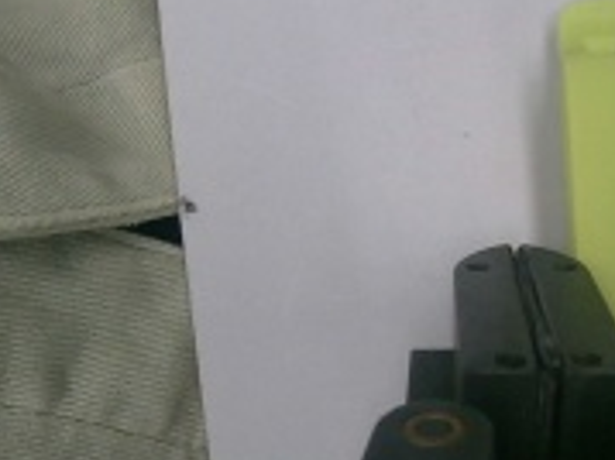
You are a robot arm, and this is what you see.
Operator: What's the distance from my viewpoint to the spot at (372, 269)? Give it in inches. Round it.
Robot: 5 in from the camera.
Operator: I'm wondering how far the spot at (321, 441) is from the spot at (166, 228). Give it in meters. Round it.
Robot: It comes to 0.07 m.
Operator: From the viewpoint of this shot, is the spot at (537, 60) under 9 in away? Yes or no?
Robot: Yes.
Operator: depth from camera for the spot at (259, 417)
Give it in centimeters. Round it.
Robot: I'd estimate 12 cm.
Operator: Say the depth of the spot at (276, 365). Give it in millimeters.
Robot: Roughly 121 mm.
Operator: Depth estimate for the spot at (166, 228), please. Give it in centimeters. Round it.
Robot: It's 16 cm away.
